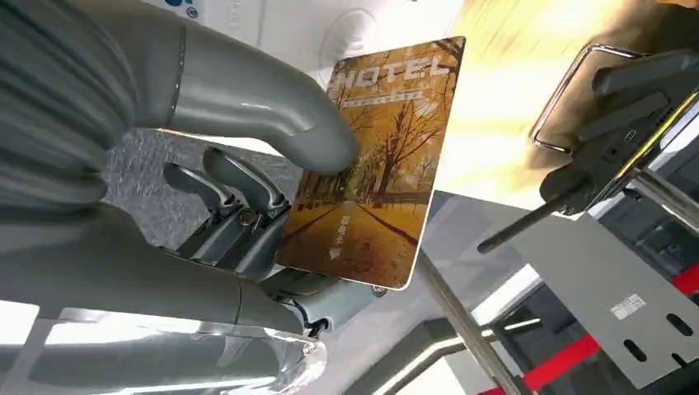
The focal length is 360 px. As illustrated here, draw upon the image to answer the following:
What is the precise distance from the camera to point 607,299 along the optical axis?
885mm

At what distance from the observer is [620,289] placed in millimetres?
878

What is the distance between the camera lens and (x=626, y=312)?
2.779 ft

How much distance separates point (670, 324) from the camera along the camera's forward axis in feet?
2.577

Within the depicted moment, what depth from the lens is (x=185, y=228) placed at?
1.251 m

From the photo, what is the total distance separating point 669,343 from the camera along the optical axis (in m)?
0.773

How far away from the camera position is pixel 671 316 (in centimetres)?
79.3

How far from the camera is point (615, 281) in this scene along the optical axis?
893 millimetres
